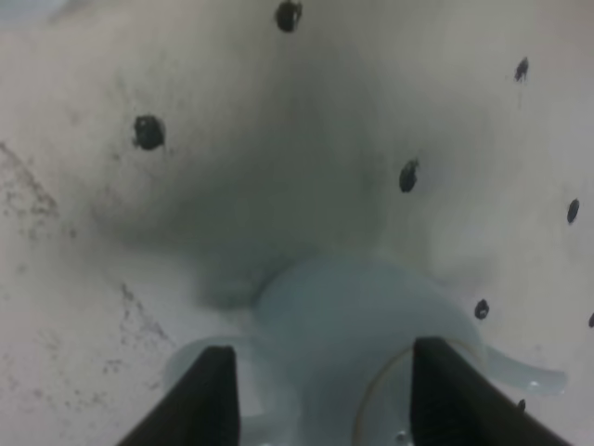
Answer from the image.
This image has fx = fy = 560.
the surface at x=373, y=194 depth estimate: 224 mm
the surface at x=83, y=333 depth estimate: 182 mm
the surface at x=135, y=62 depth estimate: 168 mm
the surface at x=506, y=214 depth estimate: 264 mm
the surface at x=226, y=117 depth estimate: 186 mm
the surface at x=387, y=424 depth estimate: 152 mm
